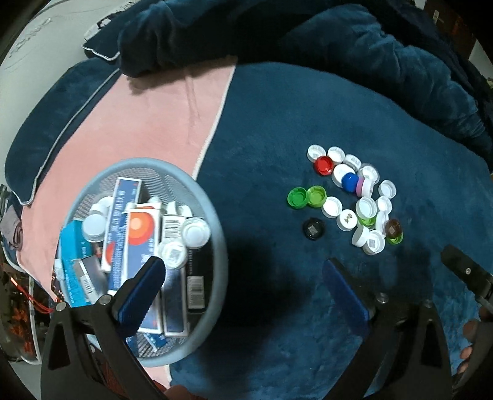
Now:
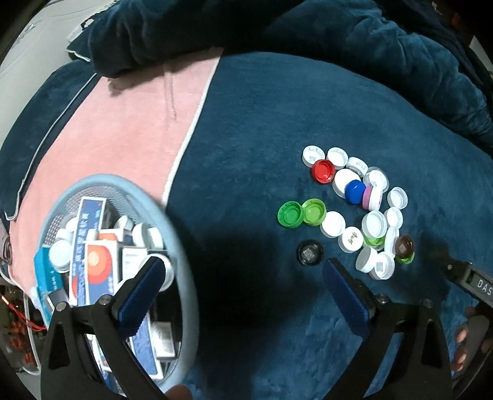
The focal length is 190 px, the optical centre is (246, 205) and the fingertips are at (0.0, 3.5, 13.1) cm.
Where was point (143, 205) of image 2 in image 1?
[182, 182]
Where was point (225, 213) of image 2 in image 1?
[244, 196]
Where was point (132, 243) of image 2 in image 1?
[166, 216]
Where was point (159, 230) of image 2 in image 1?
[196, 203]
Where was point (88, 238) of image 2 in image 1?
[127, 209]
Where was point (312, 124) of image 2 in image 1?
[315, 127]
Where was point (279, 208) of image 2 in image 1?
[289, 192]
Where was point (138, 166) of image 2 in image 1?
[166, 156]
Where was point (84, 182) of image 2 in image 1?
[121, 164]
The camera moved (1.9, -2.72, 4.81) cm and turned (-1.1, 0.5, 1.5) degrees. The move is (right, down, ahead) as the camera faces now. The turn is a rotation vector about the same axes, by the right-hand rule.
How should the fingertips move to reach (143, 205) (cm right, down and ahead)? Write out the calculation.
Match in image 1: (182, 182)
Lens distortion: too large to triangulate
Depth ≈ 14.7 cm
Right of the camera ≈ -8.9 cm
Down from the camera ≈ 0.1 cm
From the fingertips = (right, down, depth) − fingertips = (-8.9, 0.1, 14.7) − (0.0, 3.5, 13.1) = (-8.9, -3.4, 1.6) cm
Is that point where the fingertips would close? no
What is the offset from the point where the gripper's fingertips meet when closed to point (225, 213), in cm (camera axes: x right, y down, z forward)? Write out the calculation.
Match in image 1: (244, 196)
Lens distortion: small
Without the rotation = (244, 196) rotated by (1.1, -0.5, -1.5) degrees = (242, 192)
Disparity in y = 192 − 213 = -21 px
Pixels from centre = 192 − 205 = -13 px
Depth = (focal length × move down − pixels from centre × move ahead) ÷ disparity = (190 × (-2.72) − (-13) × 4.81) ÷ (-21) = (-516.8 − (-62.53)) ÷ (-21) = -454.27 ÷ (-21) = 21.6 cm
Right of the camera = (x − centre x) × depth ÷ focal length = (225 − 246) × 21.6 ÷ 190 = -2.4 cm
Down from the camera = (y − centre y) × depth ÷ focal length = (213 − 205) × 21.6 ÷ 190 = 0.9 cm
From the fingertips = (right, down, depth) − fingertips = (-2.4, 0.9, 21.6) − (0.0, 3.5, 13.1) = (-2.4, -2.6, 8.5) cm
Is that point where the fingertips would close? no
